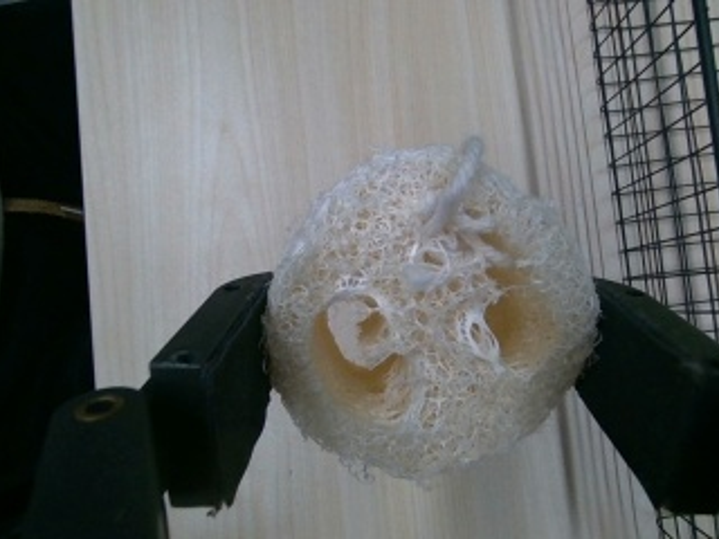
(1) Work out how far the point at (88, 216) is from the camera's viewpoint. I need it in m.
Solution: Approx. 0.232 m
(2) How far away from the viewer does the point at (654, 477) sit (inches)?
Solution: Approx. 2.7 in
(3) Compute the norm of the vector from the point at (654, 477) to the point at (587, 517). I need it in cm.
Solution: Approx. 17.2 cm
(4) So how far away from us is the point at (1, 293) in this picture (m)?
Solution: Approx. 0.321 m
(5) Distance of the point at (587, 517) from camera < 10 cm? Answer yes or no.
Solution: No
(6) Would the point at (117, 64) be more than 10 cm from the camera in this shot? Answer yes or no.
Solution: Yes
